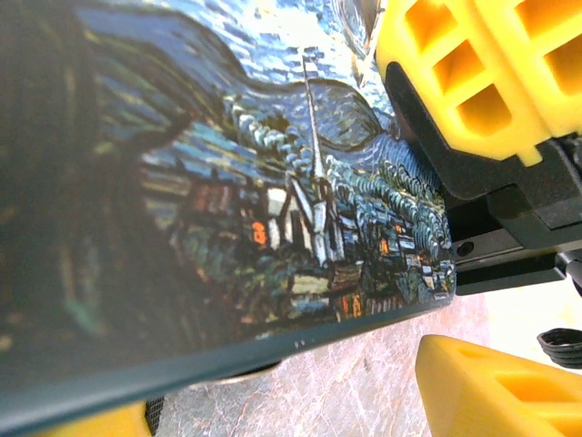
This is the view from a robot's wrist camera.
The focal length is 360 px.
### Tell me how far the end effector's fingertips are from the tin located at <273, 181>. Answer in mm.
62 mm.

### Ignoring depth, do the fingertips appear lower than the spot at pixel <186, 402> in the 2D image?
No.

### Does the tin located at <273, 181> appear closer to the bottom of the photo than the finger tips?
No.

